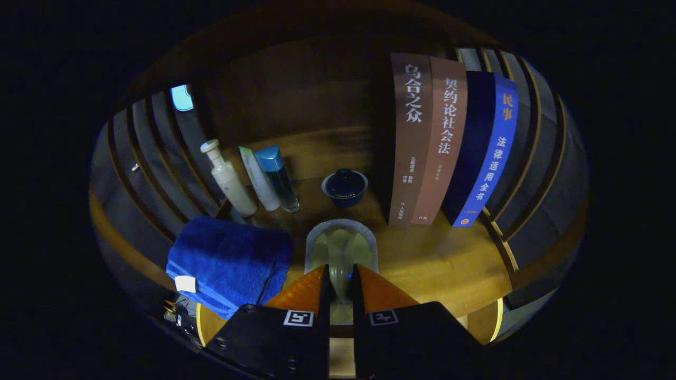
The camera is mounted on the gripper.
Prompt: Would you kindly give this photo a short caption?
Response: Books and toiletries on a wooden surface

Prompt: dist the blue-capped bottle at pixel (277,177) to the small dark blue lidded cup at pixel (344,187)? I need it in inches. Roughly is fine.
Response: 4 in

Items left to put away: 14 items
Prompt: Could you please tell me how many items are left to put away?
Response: There are 14 items left to put away.

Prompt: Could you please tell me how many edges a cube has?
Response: A cube has twelve edges.

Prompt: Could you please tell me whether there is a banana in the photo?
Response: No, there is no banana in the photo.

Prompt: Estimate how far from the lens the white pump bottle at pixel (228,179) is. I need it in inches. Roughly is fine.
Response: 10 in

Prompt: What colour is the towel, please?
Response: The towel is blue.

